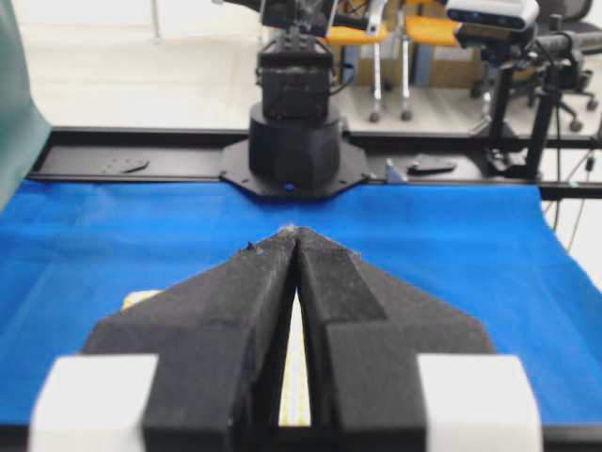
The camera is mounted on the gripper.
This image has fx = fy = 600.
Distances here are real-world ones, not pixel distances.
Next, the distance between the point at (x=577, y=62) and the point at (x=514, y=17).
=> 135 millimeters
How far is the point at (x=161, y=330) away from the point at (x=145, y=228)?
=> 660 millimeters
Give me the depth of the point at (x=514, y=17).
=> 702 millimeters
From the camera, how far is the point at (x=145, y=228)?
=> 718 millimeters
